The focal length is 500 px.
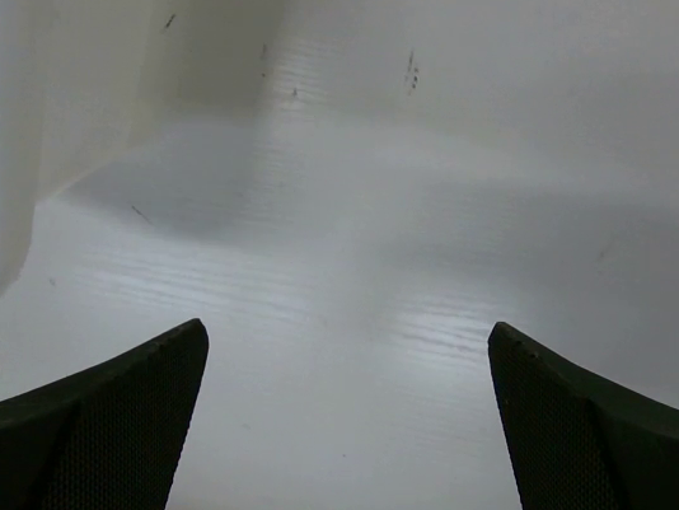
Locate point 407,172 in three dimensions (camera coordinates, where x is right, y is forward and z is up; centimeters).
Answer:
(3.4, 25.1, 4.1)

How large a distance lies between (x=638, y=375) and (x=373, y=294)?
0.156m

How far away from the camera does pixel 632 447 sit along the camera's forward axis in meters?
0.065

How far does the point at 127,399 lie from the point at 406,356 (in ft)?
0.655

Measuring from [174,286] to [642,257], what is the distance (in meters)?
0.252

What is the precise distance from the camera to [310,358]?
289 mm

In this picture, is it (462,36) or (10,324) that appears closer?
(462,36)

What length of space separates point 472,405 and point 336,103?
18.4 centimetres

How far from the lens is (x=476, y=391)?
283 mm

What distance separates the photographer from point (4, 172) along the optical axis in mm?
277

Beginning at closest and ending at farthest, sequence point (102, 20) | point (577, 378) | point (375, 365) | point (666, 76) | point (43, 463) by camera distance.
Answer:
1. point (43, 463)
2. point (577, 378)
3. point (666, 76)
4. point (102, 20)
5. point (375, 365)

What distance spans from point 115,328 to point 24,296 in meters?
0.056

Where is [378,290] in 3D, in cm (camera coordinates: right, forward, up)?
(2.1, 27.2, -2.0)

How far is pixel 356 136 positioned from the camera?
0.816ft

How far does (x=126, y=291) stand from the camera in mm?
291

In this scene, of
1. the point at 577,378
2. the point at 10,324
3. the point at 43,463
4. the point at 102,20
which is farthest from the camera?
the point at 10,324

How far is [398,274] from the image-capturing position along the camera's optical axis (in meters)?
0.267

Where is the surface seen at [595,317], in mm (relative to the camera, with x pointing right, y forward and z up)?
(138, 261, -34)

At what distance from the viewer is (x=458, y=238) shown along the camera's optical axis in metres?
0.257

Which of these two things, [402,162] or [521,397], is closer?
[521,397]

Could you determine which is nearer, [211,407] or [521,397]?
[521,397]

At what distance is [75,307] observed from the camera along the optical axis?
298 mm

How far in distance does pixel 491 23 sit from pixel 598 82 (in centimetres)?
5.7
